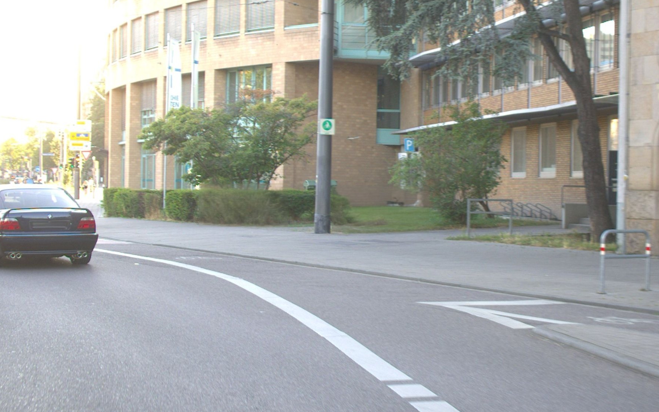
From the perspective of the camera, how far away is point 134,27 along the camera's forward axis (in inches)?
2917

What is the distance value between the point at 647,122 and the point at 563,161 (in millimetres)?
19077

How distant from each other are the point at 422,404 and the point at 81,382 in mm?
2605

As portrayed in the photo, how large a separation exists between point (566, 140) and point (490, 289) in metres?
26.6

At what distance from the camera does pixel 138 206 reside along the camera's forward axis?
46090mm

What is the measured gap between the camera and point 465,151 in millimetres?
35802

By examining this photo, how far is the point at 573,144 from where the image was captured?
4068 centimetres

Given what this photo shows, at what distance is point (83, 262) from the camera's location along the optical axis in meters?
22.2

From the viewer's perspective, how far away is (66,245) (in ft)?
67.9

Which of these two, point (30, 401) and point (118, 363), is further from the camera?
point (118, 363)

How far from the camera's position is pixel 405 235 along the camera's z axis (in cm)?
3124

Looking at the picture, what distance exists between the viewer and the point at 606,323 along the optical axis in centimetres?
1333

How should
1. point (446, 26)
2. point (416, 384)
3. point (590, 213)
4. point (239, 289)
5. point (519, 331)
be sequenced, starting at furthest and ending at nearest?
point (590, 213), point (446, 26), point (239, 289), point (519, 331), point (416, 384)

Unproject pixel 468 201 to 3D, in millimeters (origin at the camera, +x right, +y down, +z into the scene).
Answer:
(3957, -139, 35966)

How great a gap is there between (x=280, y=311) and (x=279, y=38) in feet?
148

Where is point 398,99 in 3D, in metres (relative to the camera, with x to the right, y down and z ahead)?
(3.64, -5.63, 67.29)

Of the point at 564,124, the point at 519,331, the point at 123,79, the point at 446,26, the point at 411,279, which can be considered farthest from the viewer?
the point at 123,79

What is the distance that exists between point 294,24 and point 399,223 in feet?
80.2

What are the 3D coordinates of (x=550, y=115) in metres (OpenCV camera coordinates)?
(7.41, -2.99, 42.35)

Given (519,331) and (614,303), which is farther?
(614,303)

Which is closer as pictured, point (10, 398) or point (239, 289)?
point (10, 398)

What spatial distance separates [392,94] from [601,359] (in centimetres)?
5848

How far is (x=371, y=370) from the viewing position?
9.89 m
